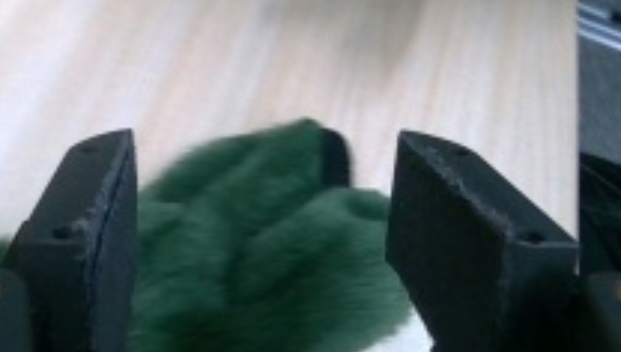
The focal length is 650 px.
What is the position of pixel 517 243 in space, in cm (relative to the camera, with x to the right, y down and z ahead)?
(2.2, 0.7, 7.5)

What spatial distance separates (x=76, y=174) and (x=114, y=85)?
11.0cm

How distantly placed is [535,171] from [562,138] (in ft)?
0.065

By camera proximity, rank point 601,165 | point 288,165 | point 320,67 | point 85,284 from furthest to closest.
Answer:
point 601,165 → point 320,67 → point 288,165 → point 85,284

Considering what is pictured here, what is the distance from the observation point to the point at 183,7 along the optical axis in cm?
21.2

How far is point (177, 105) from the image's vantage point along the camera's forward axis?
0.193 m

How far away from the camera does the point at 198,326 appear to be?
138mm

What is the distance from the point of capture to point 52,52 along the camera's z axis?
18.9 cm

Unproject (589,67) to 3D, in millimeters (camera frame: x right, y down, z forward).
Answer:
(520, -209, 1313)

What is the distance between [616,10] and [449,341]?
4.789 feet

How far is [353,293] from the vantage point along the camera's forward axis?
0.126 metres

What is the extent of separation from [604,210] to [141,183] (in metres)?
0.259

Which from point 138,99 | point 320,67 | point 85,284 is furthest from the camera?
point 320,67

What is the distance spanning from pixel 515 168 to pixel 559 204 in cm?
1.7

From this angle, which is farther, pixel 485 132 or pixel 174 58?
pixel 485 132

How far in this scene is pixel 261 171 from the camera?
6.44 inches

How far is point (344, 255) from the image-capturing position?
133 mm

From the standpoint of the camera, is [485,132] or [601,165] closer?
[485,132]

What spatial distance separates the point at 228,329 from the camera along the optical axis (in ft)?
0.463

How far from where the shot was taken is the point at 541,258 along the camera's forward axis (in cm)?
7.5

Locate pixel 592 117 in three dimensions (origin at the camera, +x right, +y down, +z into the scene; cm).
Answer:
(49.9, -10.7, 125.3)

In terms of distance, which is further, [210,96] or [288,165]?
[210,96]

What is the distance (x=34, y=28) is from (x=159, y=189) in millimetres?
74
